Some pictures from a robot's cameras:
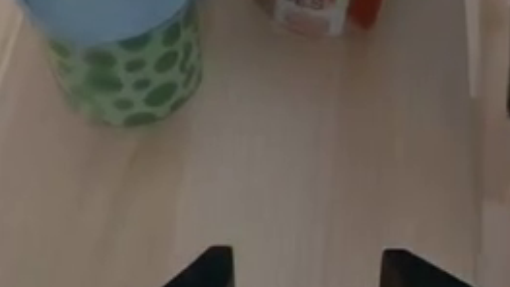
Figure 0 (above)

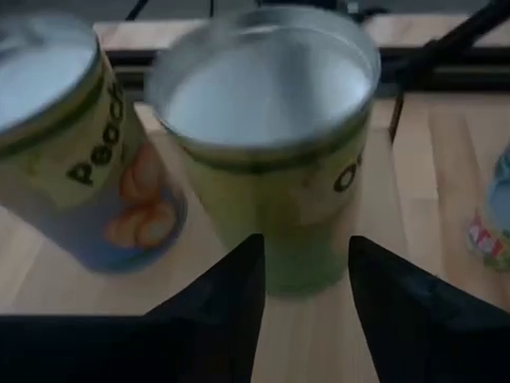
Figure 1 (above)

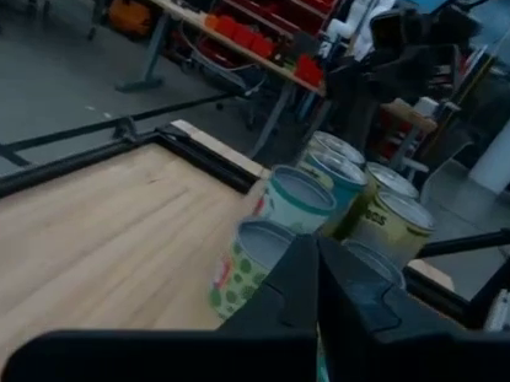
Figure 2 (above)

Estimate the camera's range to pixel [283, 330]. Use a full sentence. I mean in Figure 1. The estimated depth of pixel [283, 330] from the camera is 151mm.
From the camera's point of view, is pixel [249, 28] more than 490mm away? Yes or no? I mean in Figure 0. No
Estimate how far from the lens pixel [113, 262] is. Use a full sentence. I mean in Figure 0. Relative to the camera, pixel [113, 262] sits at a depth of 230mm.
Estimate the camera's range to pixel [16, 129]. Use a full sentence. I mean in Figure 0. Looking through the camera, pixel [16, 129] is about 255mm away.
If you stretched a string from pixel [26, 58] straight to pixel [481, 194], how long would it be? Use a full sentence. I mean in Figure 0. In the real scene, pixel [26, 58] and pixel [481, 194] are separated by 289mm, point to point.
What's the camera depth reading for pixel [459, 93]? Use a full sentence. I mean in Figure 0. From where the picture was taken, pixel [459, 93] is about 268mm away.
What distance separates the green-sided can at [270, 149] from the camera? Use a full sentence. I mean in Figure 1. The depth of the green-sided can at [270, 149] is 95mm.
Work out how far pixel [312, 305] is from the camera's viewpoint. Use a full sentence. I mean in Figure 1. Pixel [312, 305] appears at a camera distance of 155mm.
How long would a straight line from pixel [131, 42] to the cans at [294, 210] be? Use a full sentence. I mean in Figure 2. Taking depth into account, pixel [131, 42] and the cans at [294, 210] are 5026mm apart.
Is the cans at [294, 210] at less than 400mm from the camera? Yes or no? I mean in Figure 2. Yes
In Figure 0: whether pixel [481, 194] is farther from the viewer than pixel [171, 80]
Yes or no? Yes
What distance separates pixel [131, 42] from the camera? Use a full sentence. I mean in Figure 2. Pixel [131, 42] is at a depth of 4783mm.
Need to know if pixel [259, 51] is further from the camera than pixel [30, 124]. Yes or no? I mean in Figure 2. Yes
